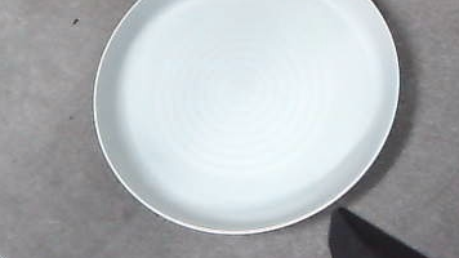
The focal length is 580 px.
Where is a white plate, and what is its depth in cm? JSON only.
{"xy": [246, 93], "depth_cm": 36.4}
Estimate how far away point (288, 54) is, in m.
0.365
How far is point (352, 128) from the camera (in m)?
0.334
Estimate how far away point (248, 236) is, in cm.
33.5
